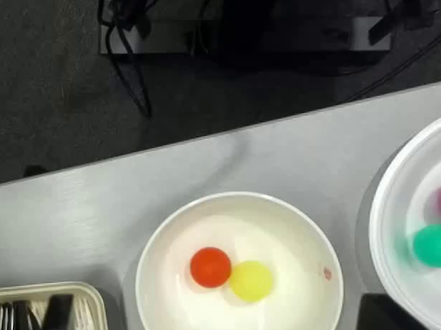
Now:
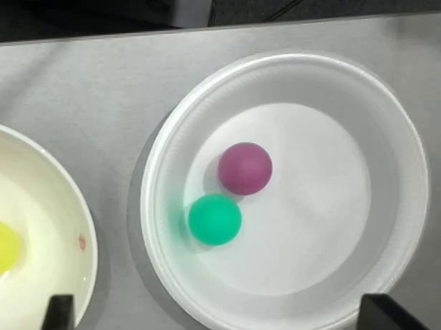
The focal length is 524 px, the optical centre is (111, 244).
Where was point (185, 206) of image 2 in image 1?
[408, 235]
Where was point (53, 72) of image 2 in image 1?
[284, 142]
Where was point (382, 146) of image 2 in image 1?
out of view
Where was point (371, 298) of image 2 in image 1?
on the gripper
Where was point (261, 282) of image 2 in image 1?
out of view
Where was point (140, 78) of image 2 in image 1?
[358, 137]
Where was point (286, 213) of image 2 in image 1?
out of view
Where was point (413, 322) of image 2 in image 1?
on the gripper
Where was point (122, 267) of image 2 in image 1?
[354, 289]
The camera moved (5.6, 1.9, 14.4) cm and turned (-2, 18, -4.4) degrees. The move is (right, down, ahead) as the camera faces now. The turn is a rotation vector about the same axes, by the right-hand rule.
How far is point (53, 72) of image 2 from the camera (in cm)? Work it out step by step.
Match in image 1: (284, 142)
Lens distortion: small
With the camera's turn undone = (284, 142) rotated by (2, -18, 4.4) degrees = (122, 135)
Disparity in x = 122 - 53 = 69 px
Pixels from centre = 122 - 111 = 11 px
Depth = (focal length * move right - pixels from centre * move ahead) / disparity = (524 * 5.6 - 11 * 14.4) / 69 = (2934.4 - 158.4) / 69 = 2776 / 69 = 40.2 cm
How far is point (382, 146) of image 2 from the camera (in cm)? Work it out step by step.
Match in image 1: out of view, so can't triangulate
Depth by eye ~ 41.0 cm
